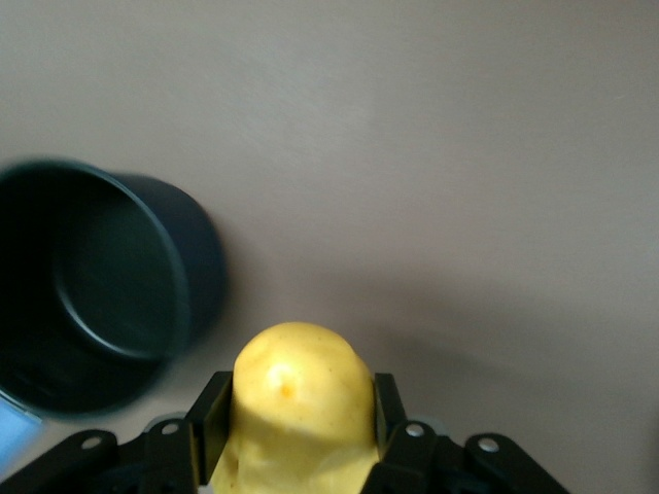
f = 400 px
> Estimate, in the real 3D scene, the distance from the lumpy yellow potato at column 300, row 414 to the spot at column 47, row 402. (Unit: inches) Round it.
9 inches
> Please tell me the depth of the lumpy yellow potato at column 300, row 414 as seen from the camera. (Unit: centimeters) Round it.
13 centimeters
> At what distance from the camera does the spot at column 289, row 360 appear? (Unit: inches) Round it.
5 inches
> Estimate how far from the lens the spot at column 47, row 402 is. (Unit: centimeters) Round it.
27 centimeters
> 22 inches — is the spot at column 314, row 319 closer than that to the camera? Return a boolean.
True
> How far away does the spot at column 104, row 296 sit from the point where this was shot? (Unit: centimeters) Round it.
34 centimeters
